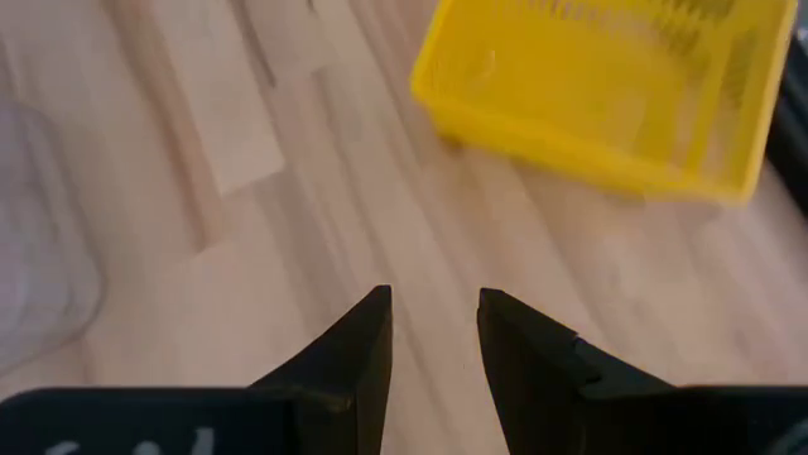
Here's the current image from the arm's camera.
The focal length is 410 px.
Question: left shift needed to align gripper with the basket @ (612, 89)? Return a boolean.
Answer: false

Question: How far does the hand have to reach forward to get level with the basket? Measure in centimetres. Tell me briefly.
Answer: 15.7 cm along the approach axis.

